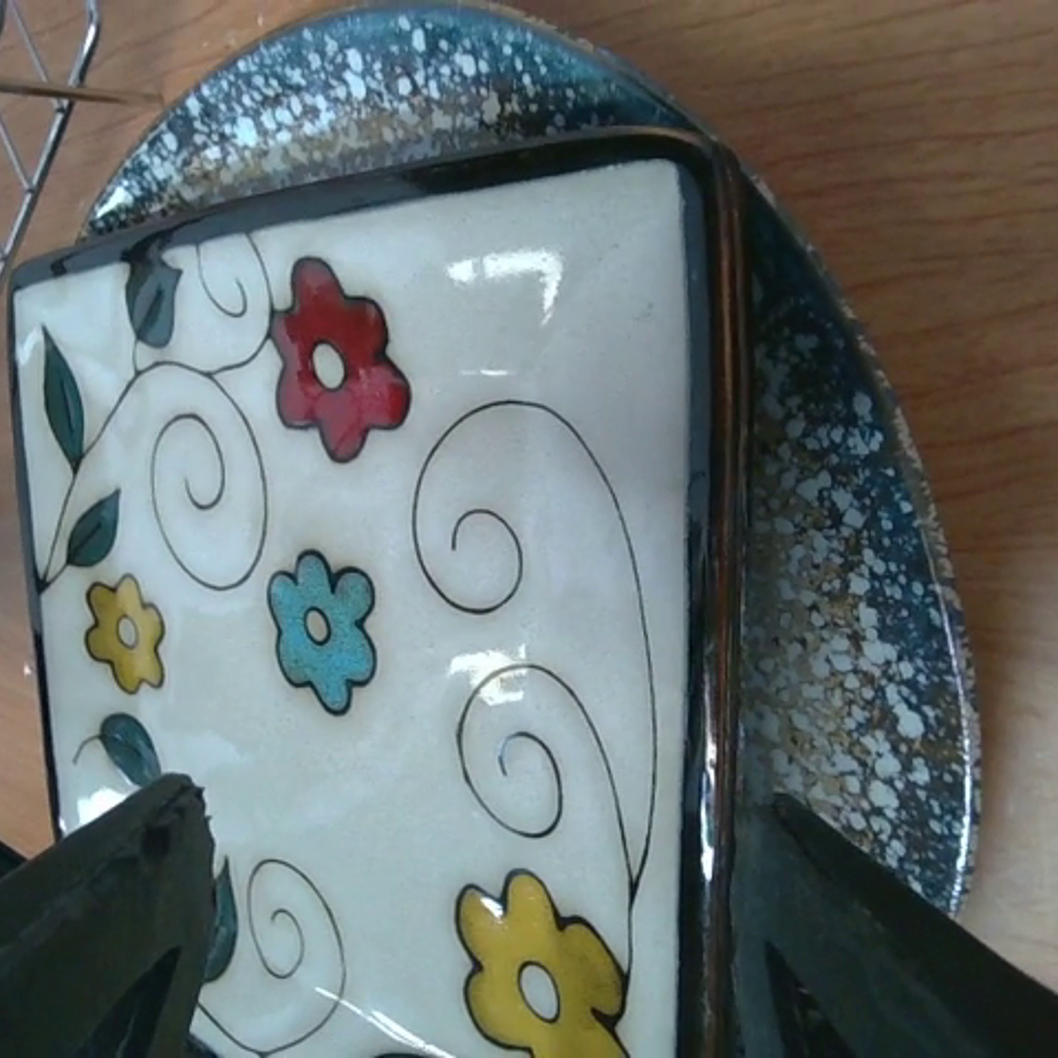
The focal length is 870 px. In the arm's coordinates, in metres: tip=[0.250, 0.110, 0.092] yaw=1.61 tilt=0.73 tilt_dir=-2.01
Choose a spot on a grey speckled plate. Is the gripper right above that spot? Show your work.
Grey speckled plate: pixel (856, 642)
Spot straight below the gripper: (672, 699)
Error right in the image ≈ 0.019 m
Error up in the image ≈ 0.006 m
Image right, in the arm's axes = (cos(yaw), sin(yaw)) = (cos(1.61), sin(1.61)) = (-0.039, 0.999)
Image up, in the arm's axes = (-sin(yaw), cos(yaw)) = (-0.999, -0.039)
Move = error right × image right + error up × image up = 0.019 × (-0.039, 0.999) + 0.006 × (-0.999, -0.039) = (-0.007, 0.019) m
Goal = tip + move = (0.250, 0.110) + (-0.007, 0.019) = (0.243, 0.129) m
Length of the move = √((-0.007)² + 0.019²) = 0.02025 m
Lined up (within 0.02 m)? 0.02025 ≥ 0.02, so no
